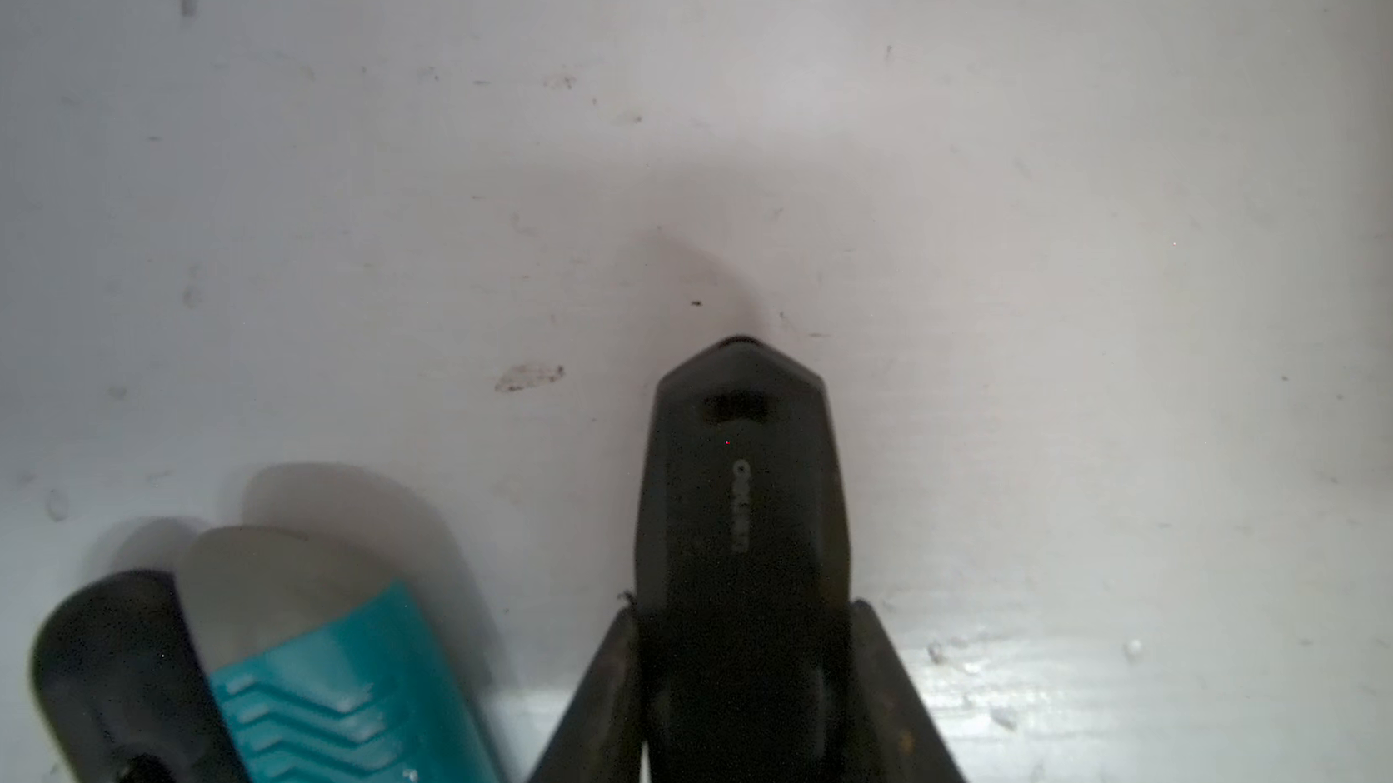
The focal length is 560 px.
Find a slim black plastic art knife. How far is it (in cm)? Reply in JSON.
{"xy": [742, 498], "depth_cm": 8.1}
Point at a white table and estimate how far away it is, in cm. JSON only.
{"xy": [1060, 167], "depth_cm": 10.6}
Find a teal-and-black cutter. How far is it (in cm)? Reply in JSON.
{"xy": [317, 689], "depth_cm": 9.1}
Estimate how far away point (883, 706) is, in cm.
7.0
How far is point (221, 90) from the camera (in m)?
0.106
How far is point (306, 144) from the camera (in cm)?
10.6
